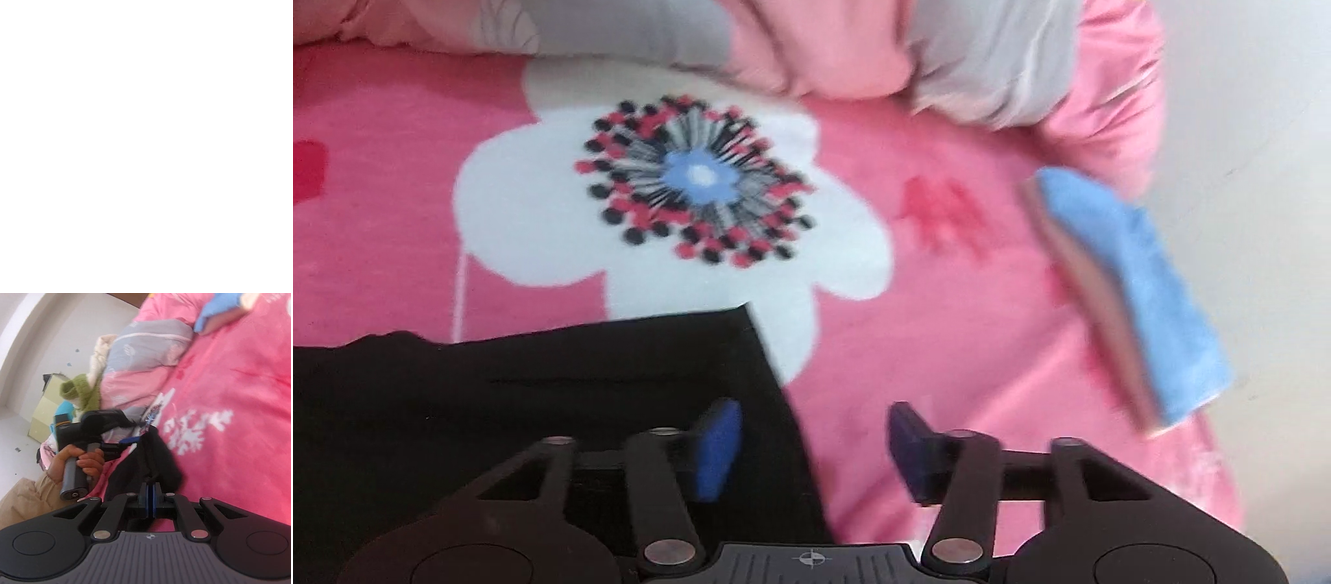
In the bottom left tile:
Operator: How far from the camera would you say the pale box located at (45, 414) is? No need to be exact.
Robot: ~209cm.
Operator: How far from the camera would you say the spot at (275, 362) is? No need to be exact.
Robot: ~12cm.
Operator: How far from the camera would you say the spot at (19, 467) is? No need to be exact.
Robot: ~156cm.
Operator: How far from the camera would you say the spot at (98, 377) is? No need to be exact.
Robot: ~58cm.
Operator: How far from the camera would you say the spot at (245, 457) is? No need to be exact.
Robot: ~12cm.
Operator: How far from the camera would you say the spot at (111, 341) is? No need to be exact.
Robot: ~61cm.
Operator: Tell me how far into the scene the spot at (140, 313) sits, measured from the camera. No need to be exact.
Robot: ~55cm.
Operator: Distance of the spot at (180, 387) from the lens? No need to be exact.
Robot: ~40cm.
